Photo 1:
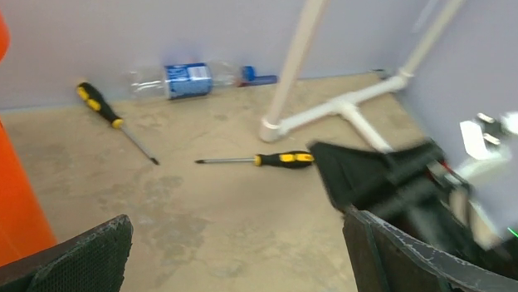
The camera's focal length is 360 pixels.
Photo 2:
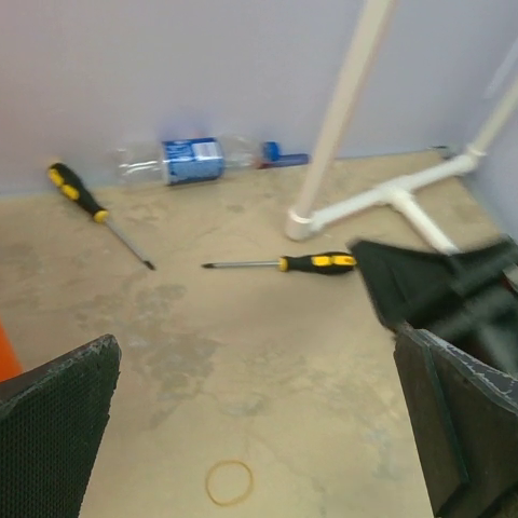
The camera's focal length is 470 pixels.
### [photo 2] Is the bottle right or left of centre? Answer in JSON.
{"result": "left"}

